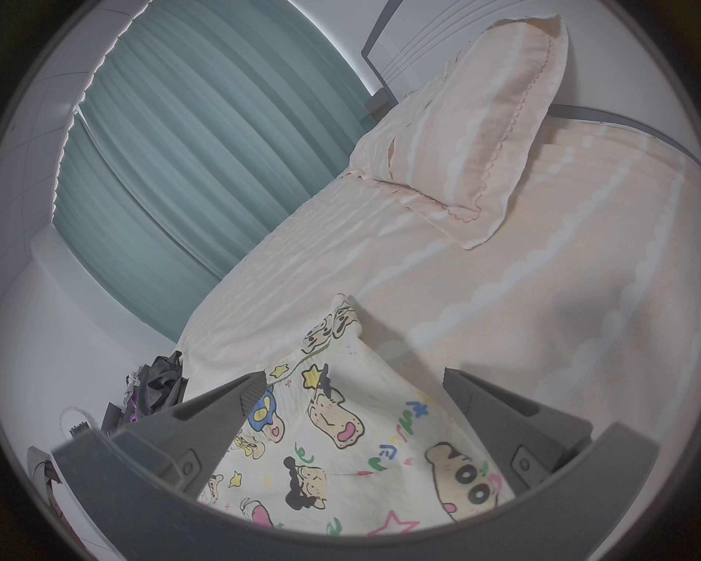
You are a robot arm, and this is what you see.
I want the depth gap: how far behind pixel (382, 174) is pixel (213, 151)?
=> ~58.0 cm
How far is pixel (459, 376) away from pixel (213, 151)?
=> ~155.4 cm
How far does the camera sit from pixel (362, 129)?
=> ~106.5 cm
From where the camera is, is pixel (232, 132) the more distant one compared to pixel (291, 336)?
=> Yes
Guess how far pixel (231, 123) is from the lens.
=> ~84.4 cm
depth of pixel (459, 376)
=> ~7.3 cm
